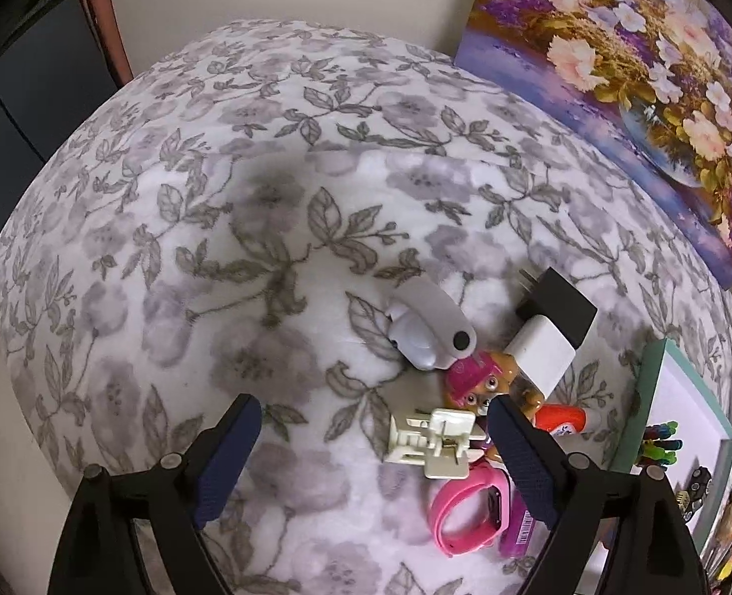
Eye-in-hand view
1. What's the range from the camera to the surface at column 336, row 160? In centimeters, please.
approx. 23.1 centimeters
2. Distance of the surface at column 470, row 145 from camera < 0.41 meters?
yep
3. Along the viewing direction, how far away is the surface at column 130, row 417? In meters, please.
approx. 0.160 meters
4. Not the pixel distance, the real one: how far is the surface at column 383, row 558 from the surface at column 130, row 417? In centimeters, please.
approx. 19.8 centimeters
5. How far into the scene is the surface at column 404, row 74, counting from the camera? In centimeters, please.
approx. 30.8 centimeters
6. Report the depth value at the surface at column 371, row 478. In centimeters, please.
approx. 16.1 centimeters
